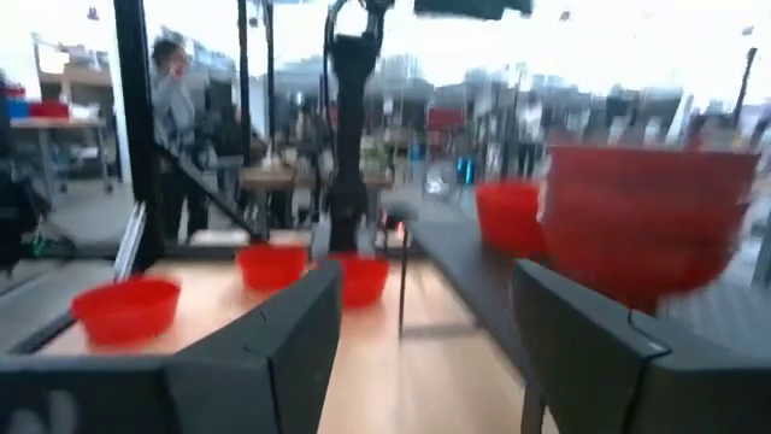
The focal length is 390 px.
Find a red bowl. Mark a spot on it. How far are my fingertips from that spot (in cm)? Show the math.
Where the fingertips would meet: pixel (421, 284), depth ≈ 10.9 cm
Red bowl: pixel (282, 269), depth ≈ 65.8 cm
Forward = object depth - fingertip depth = 65.8 - 10.9 = 54.9 cm
Right of the fingertips ≈ -18.2 cm
Down from the fingertips ≈ 6.9 cm
Straight-line distance = √(forward² + right² + down²) = √(54.9² + (-18.2)² + 6.9²) = 58.2 cm
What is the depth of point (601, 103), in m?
3.426
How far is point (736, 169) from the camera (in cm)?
21.0
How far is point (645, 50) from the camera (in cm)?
321.4
